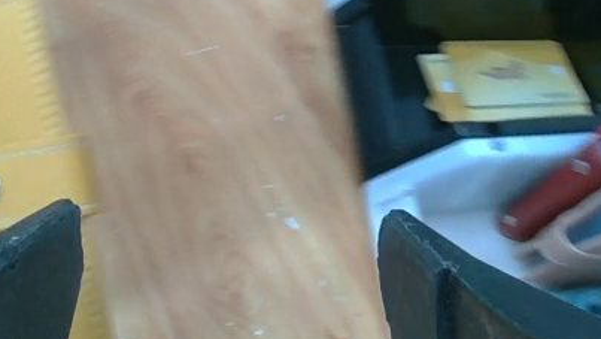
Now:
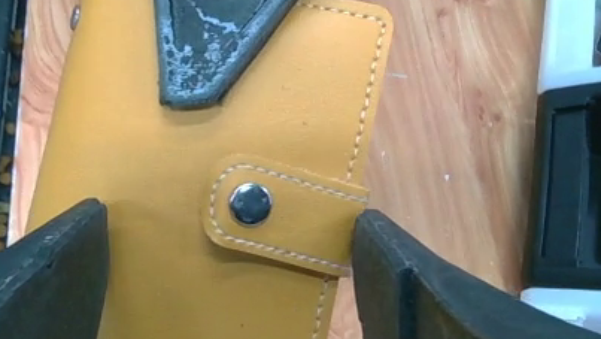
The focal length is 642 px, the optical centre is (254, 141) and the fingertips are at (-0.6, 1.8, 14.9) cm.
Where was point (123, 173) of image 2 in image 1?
out of view
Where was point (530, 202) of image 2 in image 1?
[352, 109]
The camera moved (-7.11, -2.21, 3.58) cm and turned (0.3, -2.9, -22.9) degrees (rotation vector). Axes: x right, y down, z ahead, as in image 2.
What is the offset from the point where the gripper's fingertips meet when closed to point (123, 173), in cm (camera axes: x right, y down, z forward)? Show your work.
In image 1: out of view, so can't triangulate
Depth: about 15.0 cm
Right of the camera = (x - centre x) * depth / focal length = (123 - 254) * 15.0 / 642 = -3.1 cm
Down from the camera = (y - centre y) * depth / focal length = (173 - 141) * 15.0 / 642 = 0.7 cm
Offset = (right, down, depth) - fingertips = (-3.1, 0.7, 15.0) - (-0.6, 1.8, 14.9) = (-2.5, -1.1, 0.1) cm
Between the fingers? maybe
